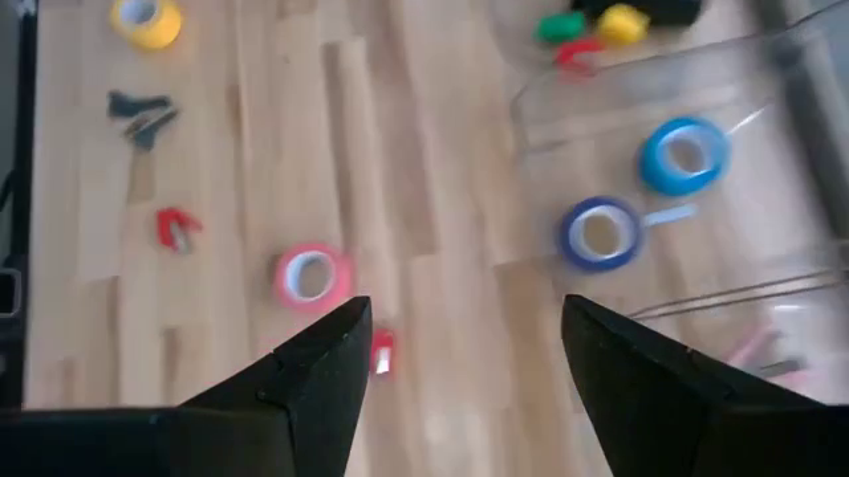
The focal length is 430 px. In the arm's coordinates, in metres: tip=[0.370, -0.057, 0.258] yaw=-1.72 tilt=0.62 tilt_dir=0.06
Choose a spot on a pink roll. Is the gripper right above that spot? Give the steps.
Pink roll: at (309, 276)
Going straight down, the gripper lands at: (487, 334)
Offset right in the image: about -0.160 m
Offset up in the image: about 0.052 m
Image right, in the arm's axes = (cos(yaw), sin(yaw)) = (cos(-1.72), sin(-1.72)) = (-0.149, -0.989)
Image up, in the arm's axes = (-sin(yaw), cos(yaw)) = (0.989, -0.149)
Move = offset right * image right + offset up * image up = -0.160 * (-0.149, -0.989) + 0.052 * (0.989, -0.149) = (0.075, 0.150) m
Target = tip + move = (0.370, -0.057) + (0.075, 0.150) = (0.445, 0.093) m
Length of the move = sqrt(0.075^2 + 0.150^2) = 0.168 m
Lined up (within 0.02 m)? 0.168 >= 0.02, so no
